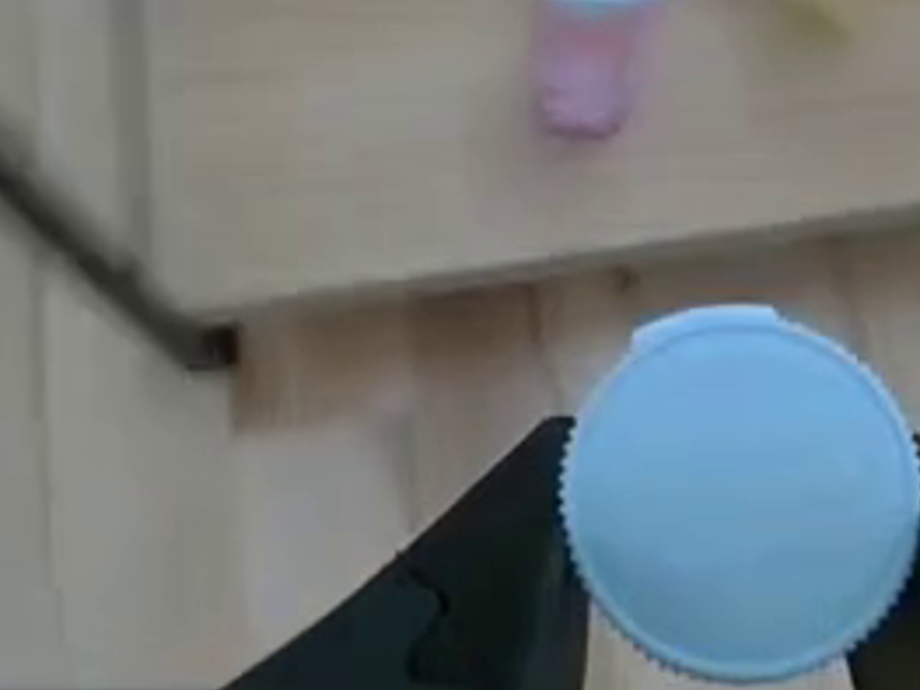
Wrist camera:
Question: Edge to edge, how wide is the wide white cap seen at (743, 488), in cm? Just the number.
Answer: 2.6

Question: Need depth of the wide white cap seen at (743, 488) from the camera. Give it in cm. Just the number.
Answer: 8.4

